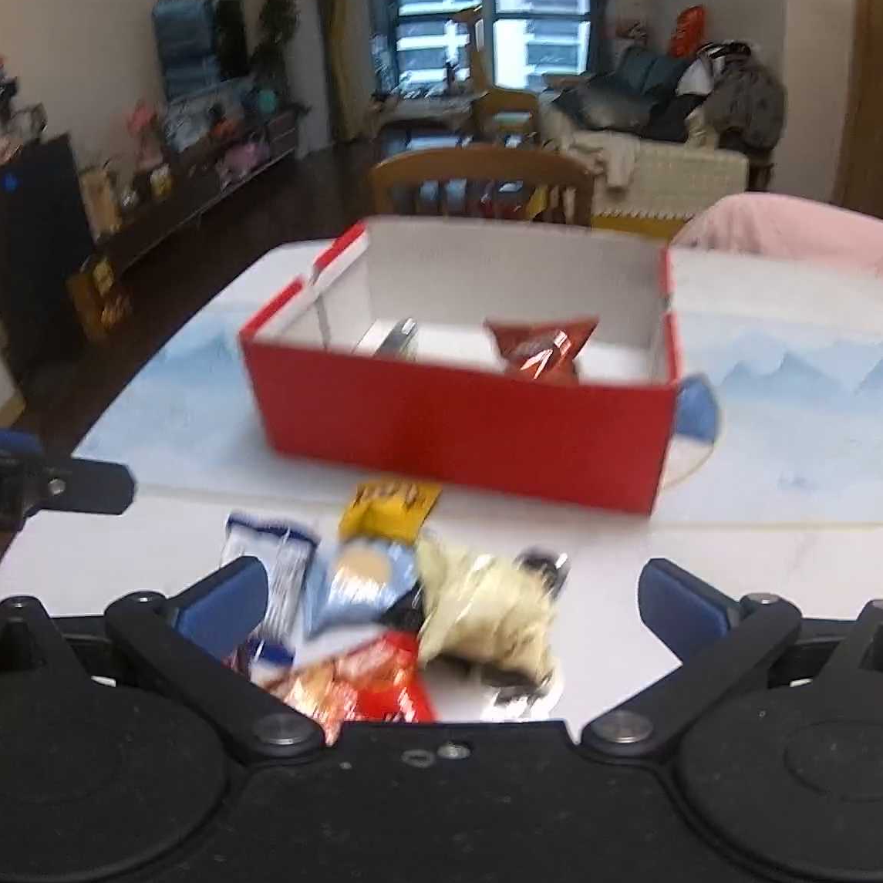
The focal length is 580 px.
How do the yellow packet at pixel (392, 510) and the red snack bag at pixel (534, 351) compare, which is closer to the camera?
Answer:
The yellow packet is closer.
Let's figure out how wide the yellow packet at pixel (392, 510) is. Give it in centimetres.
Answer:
About 5.1 centimetres, judging by the image.
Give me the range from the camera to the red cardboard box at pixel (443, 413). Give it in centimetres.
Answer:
33.1 centimetres from the camera.
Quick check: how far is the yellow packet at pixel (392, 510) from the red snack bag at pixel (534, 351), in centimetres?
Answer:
Close to 15.2 centimetres.
